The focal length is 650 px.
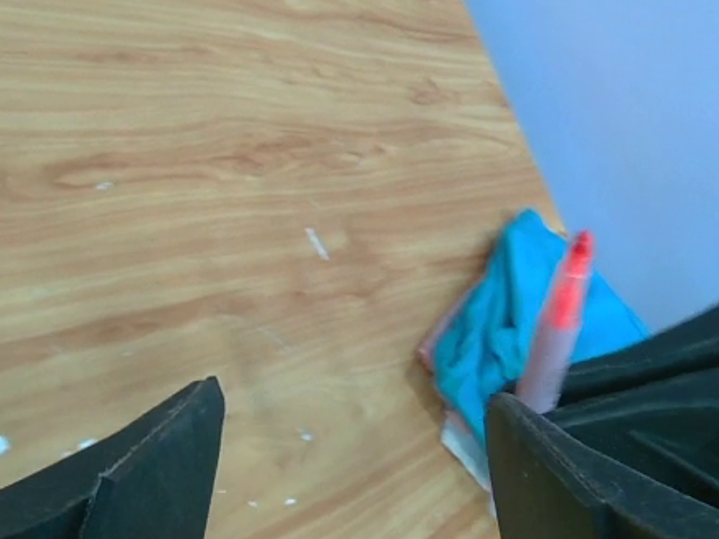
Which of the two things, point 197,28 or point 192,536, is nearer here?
point 192,536

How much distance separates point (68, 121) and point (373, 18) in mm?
357

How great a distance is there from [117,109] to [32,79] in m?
0.050

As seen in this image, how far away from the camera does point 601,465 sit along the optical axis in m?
0.096

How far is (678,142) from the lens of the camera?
709mm

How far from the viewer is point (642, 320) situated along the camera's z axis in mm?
760

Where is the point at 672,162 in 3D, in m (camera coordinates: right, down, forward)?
(0.342, -0.117, 0.715)

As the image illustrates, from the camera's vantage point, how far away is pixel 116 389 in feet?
1.108

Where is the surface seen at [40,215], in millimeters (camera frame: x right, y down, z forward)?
(-173, -29, 350)

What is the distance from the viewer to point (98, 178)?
0.382 metres

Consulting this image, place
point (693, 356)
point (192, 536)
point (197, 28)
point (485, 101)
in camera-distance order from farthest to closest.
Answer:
1. point (485, 101)
2. point (197, 28)
3. point (693, 356)
4. point (192, 536)

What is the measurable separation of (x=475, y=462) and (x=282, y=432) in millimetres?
170

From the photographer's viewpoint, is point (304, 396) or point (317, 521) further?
point (304, 396)

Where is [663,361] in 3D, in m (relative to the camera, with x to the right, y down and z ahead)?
(0.089, 0.027, 0.187)

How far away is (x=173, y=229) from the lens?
1.316ft

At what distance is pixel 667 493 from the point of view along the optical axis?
86 mm

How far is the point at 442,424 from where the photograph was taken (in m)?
0.490

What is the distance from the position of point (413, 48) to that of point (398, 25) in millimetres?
27

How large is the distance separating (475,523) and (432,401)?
0.318 ft

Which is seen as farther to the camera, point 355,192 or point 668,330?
point 355,192

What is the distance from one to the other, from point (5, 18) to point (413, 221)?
1.074ft

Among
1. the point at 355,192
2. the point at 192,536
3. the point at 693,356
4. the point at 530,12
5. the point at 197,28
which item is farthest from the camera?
the point at 530,12

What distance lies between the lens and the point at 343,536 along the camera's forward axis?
1.290ft
